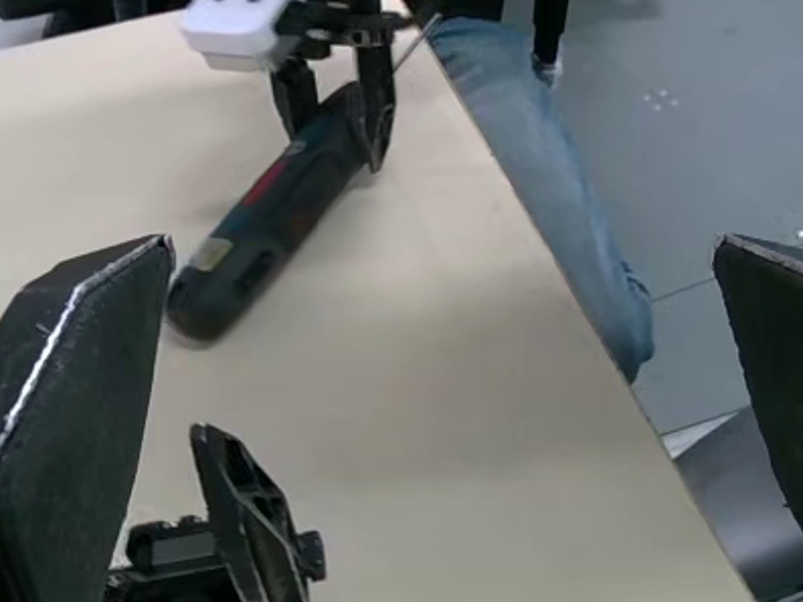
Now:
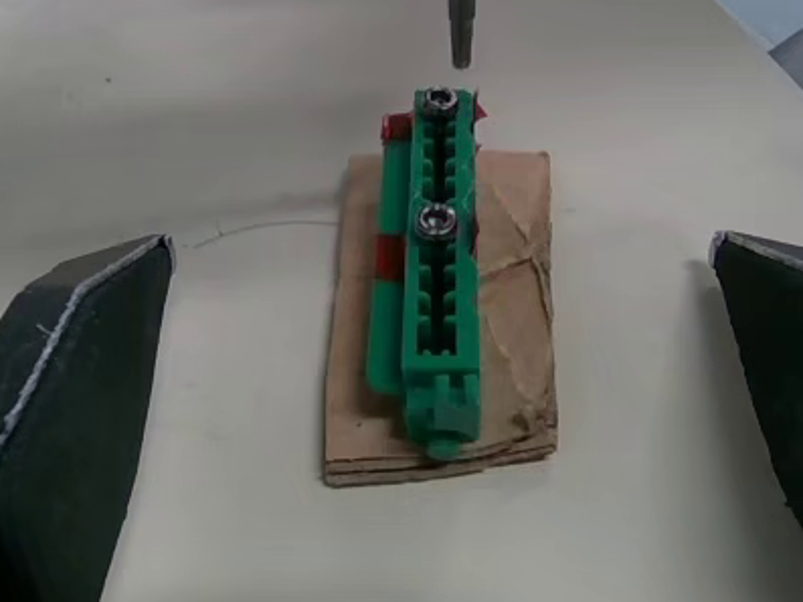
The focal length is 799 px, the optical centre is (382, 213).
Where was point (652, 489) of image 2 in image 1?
out of view
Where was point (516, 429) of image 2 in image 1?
out of view
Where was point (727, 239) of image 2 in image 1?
on the gripper
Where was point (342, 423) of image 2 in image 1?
out of view
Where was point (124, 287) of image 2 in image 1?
on the gripper
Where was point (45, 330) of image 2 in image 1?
on the gripper
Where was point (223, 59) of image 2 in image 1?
[468, 571]
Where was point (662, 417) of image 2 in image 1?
out of view
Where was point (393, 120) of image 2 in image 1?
out of view
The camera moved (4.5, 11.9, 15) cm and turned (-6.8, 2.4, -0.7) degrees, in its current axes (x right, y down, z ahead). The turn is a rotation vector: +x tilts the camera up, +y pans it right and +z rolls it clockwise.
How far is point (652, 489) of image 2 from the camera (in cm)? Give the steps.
Match in image 1: out of view, so can't triangulate
Depth ~ 8.6 cm
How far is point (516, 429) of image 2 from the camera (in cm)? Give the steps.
Match in image 1: out of view, so can't triangulate
Depth ~ 8.9 cm
